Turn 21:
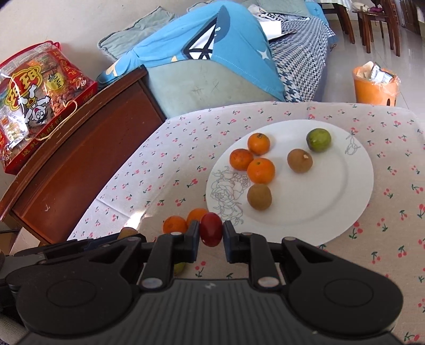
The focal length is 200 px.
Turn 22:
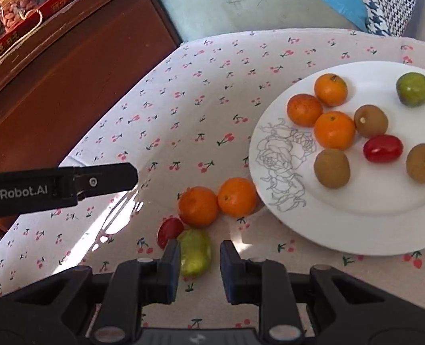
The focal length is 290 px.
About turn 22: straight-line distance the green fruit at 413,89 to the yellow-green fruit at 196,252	213mm
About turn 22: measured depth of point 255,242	204mm
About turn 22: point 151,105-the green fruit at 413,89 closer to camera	the green fruit at 413,89
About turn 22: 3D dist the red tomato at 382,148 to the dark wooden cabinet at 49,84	403mm
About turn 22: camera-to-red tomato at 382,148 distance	186mm
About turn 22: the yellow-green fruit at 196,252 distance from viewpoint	193mm
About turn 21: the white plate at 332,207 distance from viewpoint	165mm
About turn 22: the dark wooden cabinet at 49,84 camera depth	360mm
